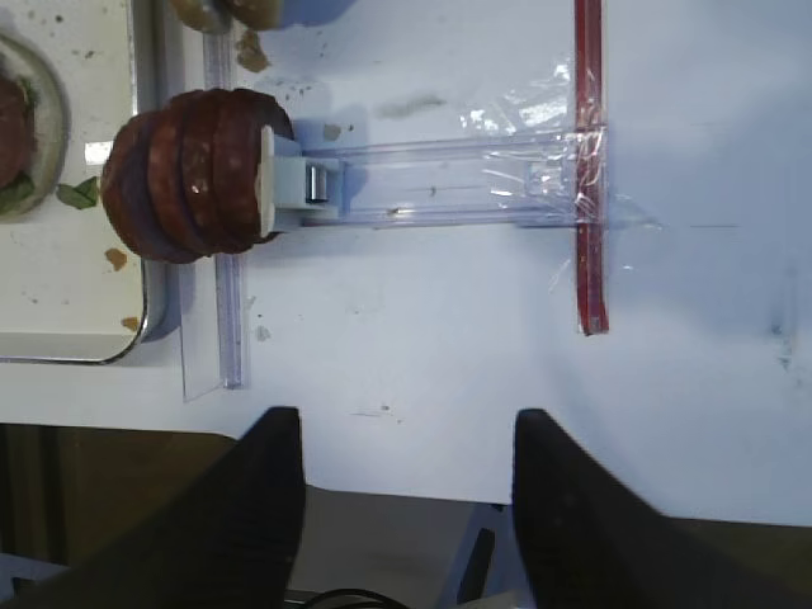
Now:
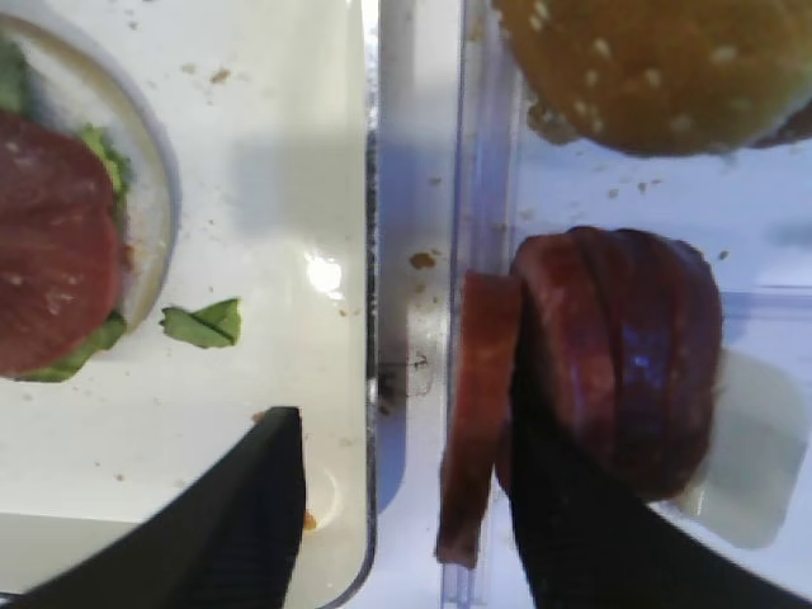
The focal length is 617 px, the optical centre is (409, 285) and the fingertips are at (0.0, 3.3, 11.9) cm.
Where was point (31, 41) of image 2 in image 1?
[2, 42]
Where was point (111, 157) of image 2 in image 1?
[26, 88]
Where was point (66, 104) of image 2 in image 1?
[12, 67]
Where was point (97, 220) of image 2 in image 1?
[16, 118]
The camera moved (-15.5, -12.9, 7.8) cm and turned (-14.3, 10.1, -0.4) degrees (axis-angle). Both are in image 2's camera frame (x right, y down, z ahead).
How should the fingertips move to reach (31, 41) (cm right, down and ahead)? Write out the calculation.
Same point in image 1: (2, 42)
Lens distortion: small
Without the rotation = (2, 42) rotated by (14.3, -10.1, 0.4) degrees = (-265, -229)
Shift in x = -265 - 31 = -296 px
Pixels from centre = -265 - 409 = -674 px
Depth = (focal length * move right - pixels from centre * move ahead) / shift = (617 * (-15.5) - (-674) * 7.8) / (-296) = (-9563.5 - (-5257.2)) / (-296) = -4306.3 / (-296) = 14.5 cm
Right of the camera = (x - centre x) * depth / focal length = (31 - 409) * 14.5 / 617 = -8.9 cm
Down from the camera = (y - centre y) * depth / focal length = (41 - 285) * 14.5 / 617 = -5.7 cm
Offset = (right, down, depth) - fingertips = (-8.9, -5.7, 14.5) - (0.0, 3.3, 11.9) = (-8.9, -9.0, 2.6) cm
Is that point where the fingertips would close? no
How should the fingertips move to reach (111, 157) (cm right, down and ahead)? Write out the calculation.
Same point in image 1: (26, 88)
Lens distortion: small
Without the rotation = (26, 88) rotated by (14.3, -10.1, 0.4) degrees = (-214, -154)
Shift in x = -214 - 111 = -325 px
Pixels from centre = -214 - 409 = -623 px
Depth = (focal length * move right - pixels from centre * move ahead) / shift = (617 * (-15.5) - (-623) * 7.8) / (-325) = (-9563.5 - (-4859.4)) / (-325) = -4704.1 / (-325) = 14.5 cm
Right of the camera = (x - centre x) * depth / focal length = (111 - 409) * 14.5 / 617 = -7.0 cm
Down from the camera = (y - centre y) * depth / focal length = (157 - 285) * 14.5 / 617 = -3.0 cm
Offset = (right, down, depth) - fingertips = (-7.0, -3.0, 14.5) - (0.0, 3.3, 11.9) = (-7.0, -6.3, 2.6) cm
Is that point where the fingertips would close? no
